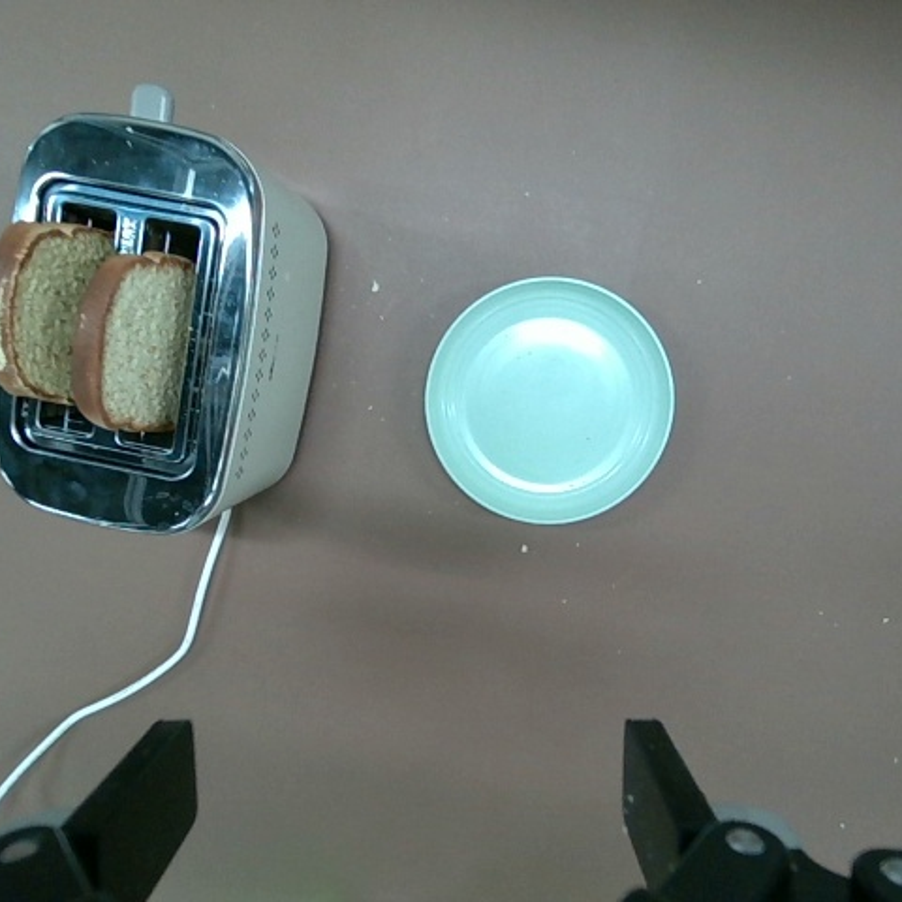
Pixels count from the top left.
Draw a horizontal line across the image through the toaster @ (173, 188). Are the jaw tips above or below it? below
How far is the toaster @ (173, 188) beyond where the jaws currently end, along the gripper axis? 27.8 centimeters
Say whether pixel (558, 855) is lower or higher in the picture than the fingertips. lower
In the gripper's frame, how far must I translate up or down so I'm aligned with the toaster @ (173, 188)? up by 19.7 centimeters
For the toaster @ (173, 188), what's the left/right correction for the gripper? left by 15.6 centimeters
